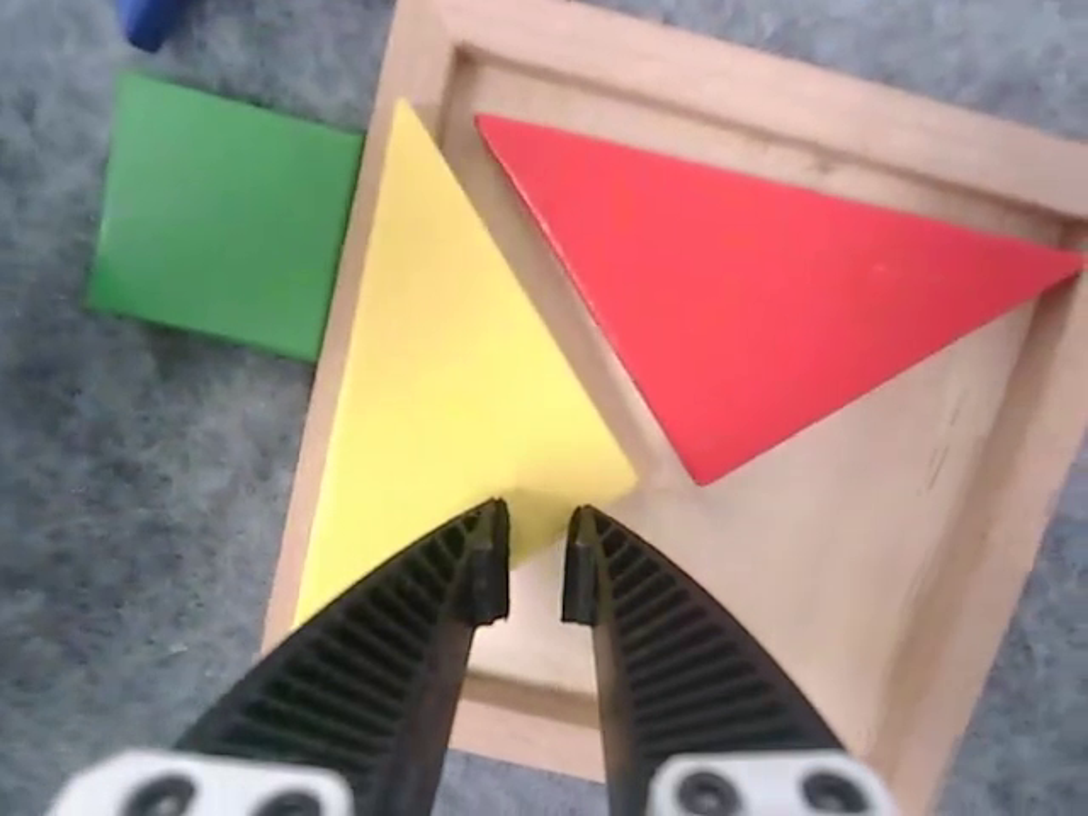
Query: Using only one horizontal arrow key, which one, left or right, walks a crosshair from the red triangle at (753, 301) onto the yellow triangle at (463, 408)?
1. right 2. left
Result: 2
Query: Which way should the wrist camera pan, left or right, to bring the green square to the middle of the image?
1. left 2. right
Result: 1
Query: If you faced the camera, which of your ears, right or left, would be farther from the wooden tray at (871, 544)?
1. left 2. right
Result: 2
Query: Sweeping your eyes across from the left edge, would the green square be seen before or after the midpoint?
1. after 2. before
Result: 2
